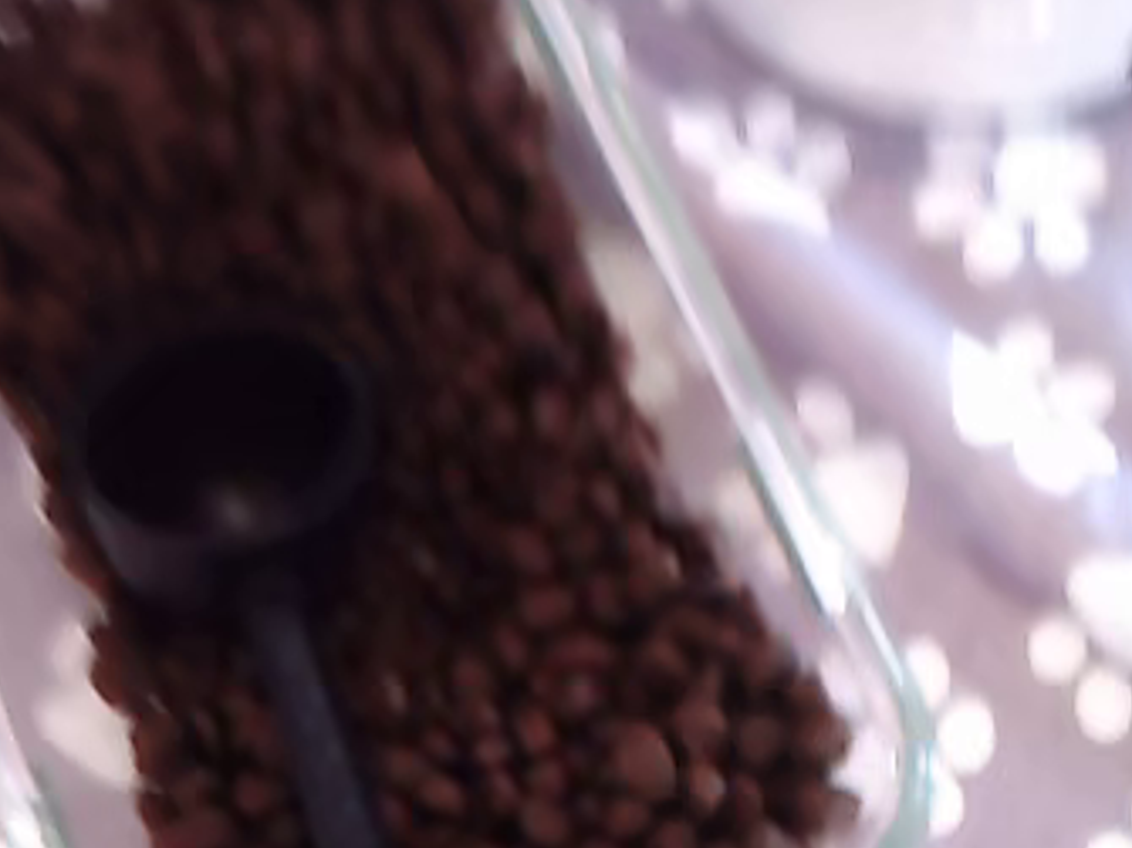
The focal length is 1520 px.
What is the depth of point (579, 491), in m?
0.229
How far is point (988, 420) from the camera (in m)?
0.256
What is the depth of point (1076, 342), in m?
0.262
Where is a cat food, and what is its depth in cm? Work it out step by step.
Pixel: (481, 636)
Edge pixels: (76, 575), (612, 324)
Span in the image = sqrt((612 - 76)^2 + (575 - 324)^2) = 592 px
Real span: about 9.7 cm
Distance from the camera = focal length * real span / span in the image = 1520 * 9.7 / 592 = 24.9 cm
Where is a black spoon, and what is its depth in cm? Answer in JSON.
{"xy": [221, 451], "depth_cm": 24.1}
